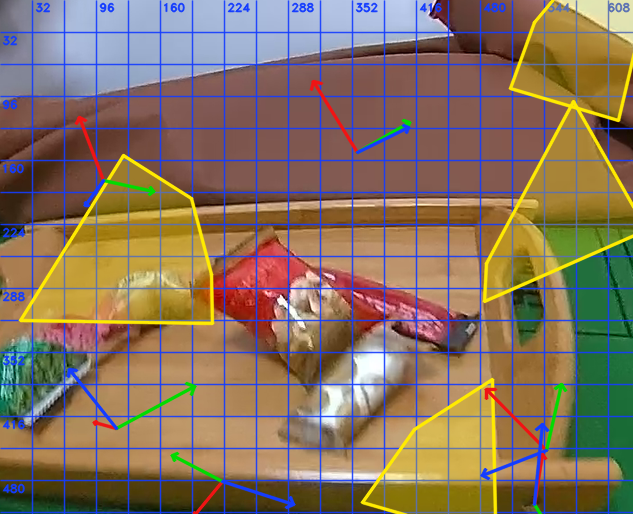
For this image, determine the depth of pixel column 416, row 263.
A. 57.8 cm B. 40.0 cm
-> B. 40.0 cm
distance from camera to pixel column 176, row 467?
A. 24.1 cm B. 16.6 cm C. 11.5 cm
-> A. 24.1 cm
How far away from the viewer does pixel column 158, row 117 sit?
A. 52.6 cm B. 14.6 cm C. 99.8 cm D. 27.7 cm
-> A. 52.6 cm
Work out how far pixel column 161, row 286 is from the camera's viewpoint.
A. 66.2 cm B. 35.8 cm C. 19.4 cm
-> B. 35.8 cm
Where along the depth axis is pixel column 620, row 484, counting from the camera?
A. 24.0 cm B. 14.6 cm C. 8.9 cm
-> A. 24.0 cm
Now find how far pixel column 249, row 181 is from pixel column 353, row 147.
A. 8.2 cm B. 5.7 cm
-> A. 8.2 cm
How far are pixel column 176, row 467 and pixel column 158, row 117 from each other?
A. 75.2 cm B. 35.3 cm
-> B. 35.3 cm
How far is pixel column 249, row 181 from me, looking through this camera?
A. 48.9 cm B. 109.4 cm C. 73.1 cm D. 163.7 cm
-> A. 48.9 cm
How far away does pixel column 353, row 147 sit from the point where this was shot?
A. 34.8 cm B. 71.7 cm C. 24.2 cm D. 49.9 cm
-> D. 49.9 cm
